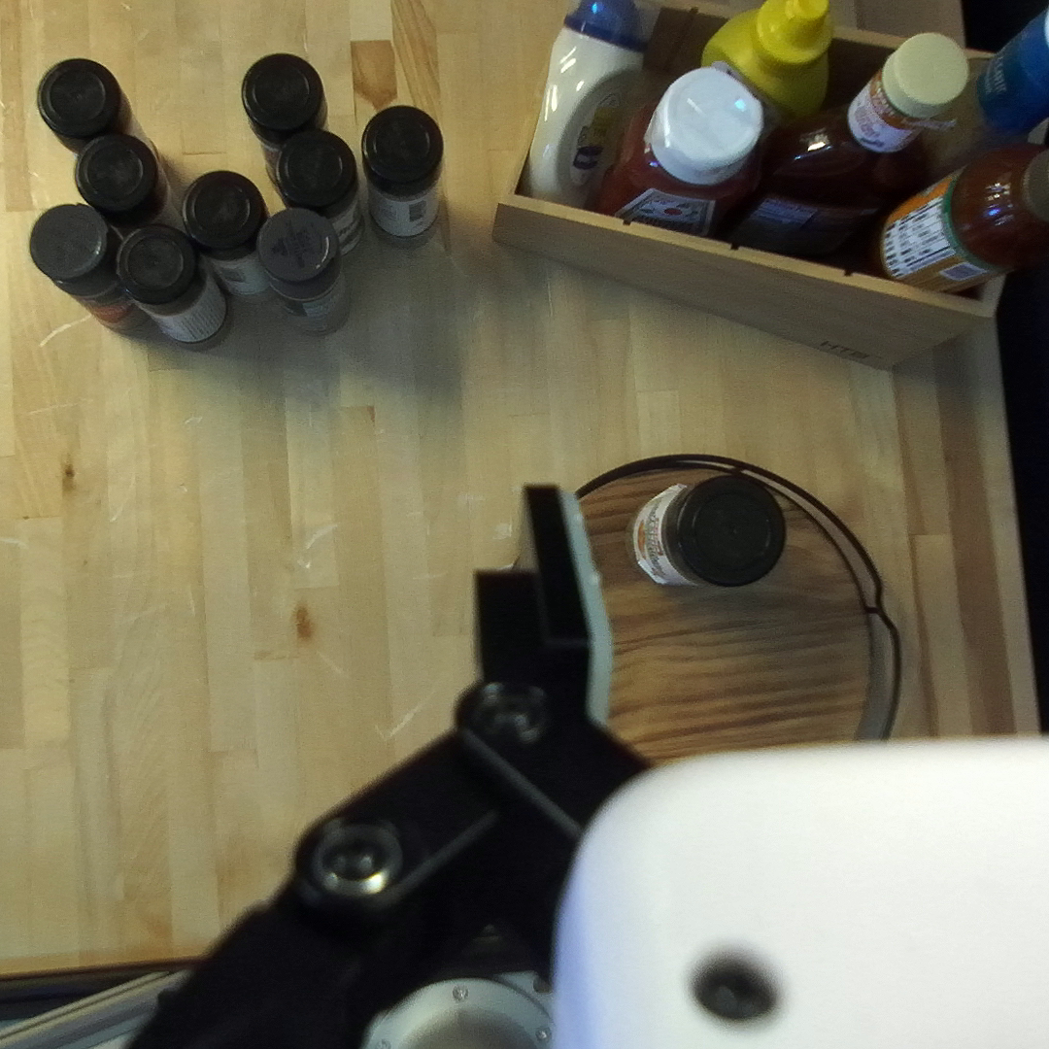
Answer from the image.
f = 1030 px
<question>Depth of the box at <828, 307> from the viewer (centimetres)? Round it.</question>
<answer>approximately 59 centimetres</answer>
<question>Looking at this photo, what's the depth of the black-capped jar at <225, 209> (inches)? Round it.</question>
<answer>approximately 22 inches</answer>
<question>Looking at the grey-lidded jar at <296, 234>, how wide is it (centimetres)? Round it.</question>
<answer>approximately 4 centimetres</answer>
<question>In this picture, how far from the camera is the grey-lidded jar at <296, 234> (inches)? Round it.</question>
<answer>approximately 21 inches</answer>
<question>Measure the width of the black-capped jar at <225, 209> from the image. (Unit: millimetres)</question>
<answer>approximately 38 millimetres</answer>
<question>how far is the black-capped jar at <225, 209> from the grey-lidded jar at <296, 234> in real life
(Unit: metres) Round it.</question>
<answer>approximately 0.04 metres</answer>
